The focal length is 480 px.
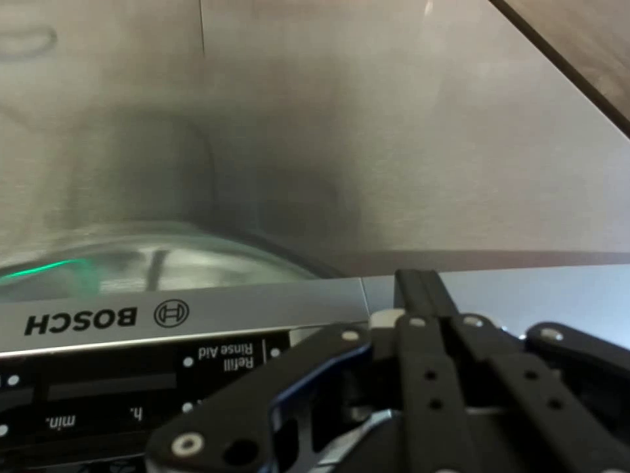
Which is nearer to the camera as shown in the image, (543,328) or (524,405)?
(524,405)

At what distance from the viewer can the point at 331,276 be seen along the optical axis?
0.676 feet

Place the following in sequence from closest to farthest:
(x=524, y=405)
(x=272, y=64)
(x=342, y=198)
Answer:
1. (x=524, y=405)
2. (x=342, y=198)
3. (x=272, y=64)

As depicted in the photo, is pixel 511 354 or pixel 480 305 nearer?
pixel 511 354

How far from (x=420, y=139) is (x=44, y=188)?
19.9 cm

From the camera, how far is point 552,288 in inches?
7.81

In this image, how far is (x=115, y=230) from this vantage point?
8.55 inches

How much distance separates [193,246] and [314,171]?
3.09 inches

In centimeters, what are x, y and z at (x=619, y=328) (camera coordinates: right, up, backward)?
(12.1, -3.7, -18.7)

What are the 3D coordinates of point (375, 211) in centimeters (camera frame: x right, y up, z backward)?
(3.0, 1.2, -23.6)

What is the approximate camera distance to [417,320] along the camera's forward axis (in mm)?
127

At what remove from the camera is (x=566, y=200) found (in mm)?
250

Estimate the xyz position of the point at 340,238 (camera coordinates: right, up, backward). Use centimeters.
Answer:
(1.2, -0.1, -22.2)

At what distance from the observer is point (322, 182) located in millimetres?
249

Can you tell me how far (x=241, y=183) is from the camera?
24.4cm

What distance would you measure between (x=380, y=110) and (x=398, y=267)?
0.425ft

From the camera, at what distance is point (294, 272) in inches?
8.11

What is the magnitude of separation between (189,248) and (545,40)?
1.181 ft

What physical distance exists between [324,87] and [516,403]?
0.867 ft

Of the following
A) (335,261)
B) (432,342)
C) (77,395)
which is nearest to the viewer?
(432,342)

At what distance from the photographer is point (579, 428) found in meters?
0.08

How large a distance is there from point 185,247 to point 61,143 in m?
0.10
